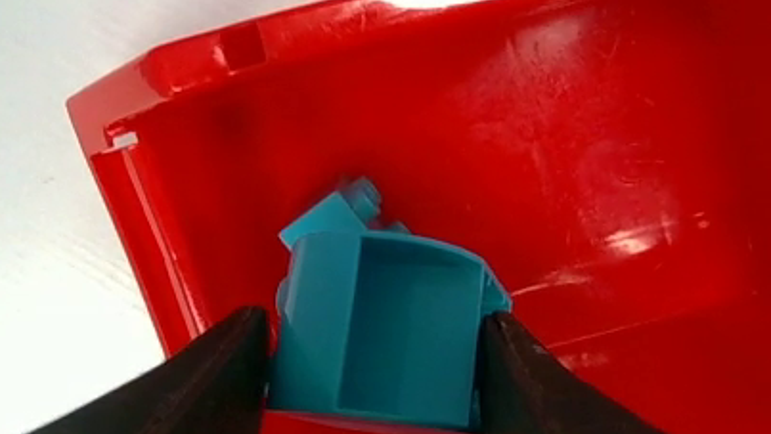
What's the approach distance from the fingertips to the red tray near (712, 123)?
3.1 inches.
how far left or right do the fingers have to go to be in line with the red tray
Right 3.7 inches.
